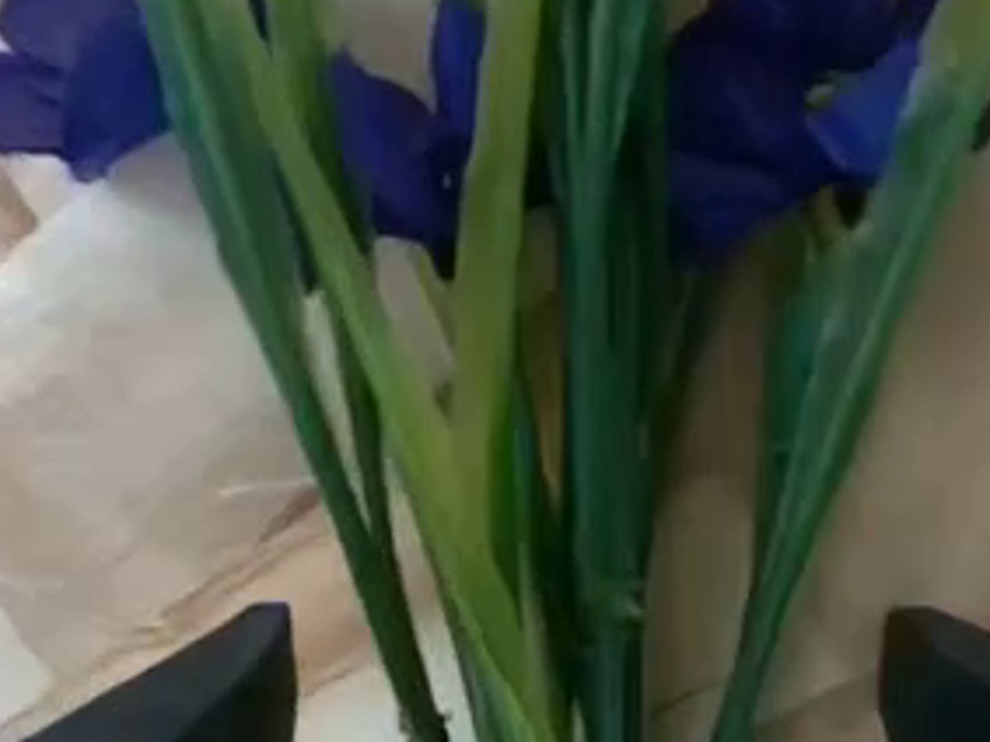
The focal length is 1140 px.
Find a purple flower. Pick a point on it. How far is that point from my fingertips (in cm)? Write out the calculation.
Where the fingertips would meet: pixel (598, 653), depth ≈ 11.0 cm
Purple flower: pixel (806, 29), depth ≈ 8.8 cm
Forward = object depth - fingertip depth = 8.8 - 11.0 = -2.2 cm
Right of the fingertips ≈ 1.4 cm
Down from the fingertips ≈ -5.2 cm
Straight-line distance = sqrt(forward^2 + right^2 + down^2) = sqrt((-2.2)^2 + 1.4^2 + (-5.2)^2) = 5.8 cm
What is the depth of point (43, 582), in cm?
13.2
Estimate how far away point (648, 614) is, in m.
0.11
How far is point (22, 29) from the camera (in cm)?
11.6
